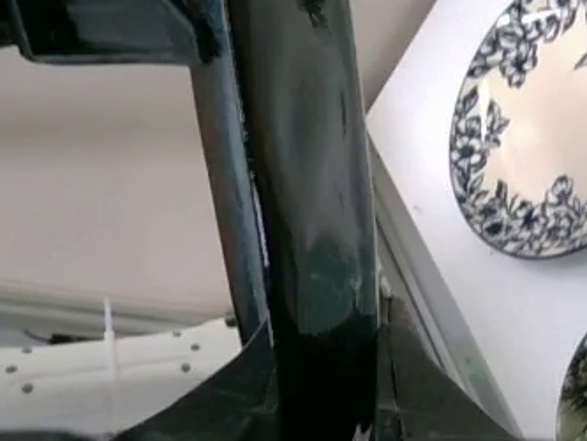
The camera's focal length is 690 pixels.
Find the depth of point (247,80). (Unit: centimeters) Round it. approximately 9 centimeters
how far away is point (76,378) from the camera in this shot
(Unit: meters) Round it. approximately 0.47 meters
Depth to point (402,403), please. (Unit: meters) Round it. approximately 0.09 meters
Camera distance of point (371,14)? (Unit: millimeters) approximately 676 millimeters
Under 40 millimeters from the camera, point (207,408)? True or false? false
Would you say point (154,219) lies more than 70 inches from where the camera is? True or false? false
